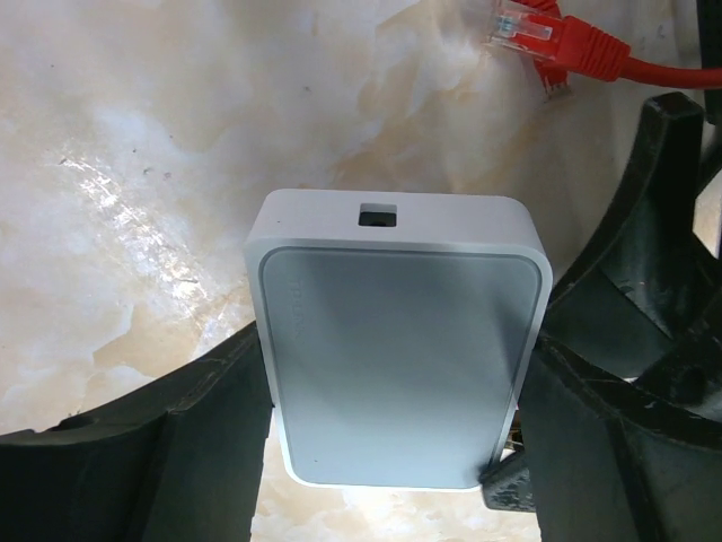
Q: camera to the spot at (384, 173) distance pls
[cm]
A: Depth: 16.8 centimeters.
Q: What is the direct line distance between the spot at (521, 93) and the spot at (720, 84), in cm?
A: Around 6.0 centimeters.
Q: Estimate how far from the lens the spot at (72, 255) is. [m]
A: Estimated at 0.164 meters.
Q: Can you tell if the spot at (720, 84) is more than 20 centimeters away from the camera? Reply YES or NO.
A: NO.
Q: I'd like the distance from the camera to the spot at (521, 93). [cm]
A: It's roughly 16.2 centimeters from the lens.
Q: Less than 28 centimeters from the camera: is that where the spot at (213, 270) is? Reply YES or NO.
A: YES.
